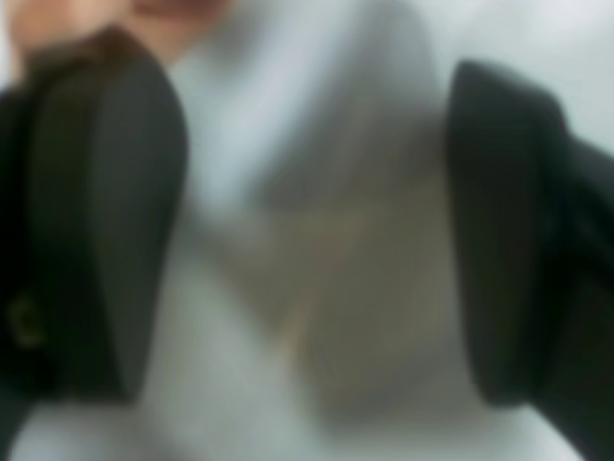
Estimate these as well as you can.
[request] Compute the depth of point 302,52 in camera coordinates.
[reply] About 119 millimetres.
[request] Checking: how far is point 553,210 from my camera right now?
[reply] About 82 millimetres.
[request] So how far away from us is point 241,415 in this picture?
[reply] About 135 millimetres.
[request] the depth at point 610,11?
[reply] About 118 millimetres.
[request] Between point 155,439 and point 610,11, what's the distance?
[reply] About 98 millimetres.
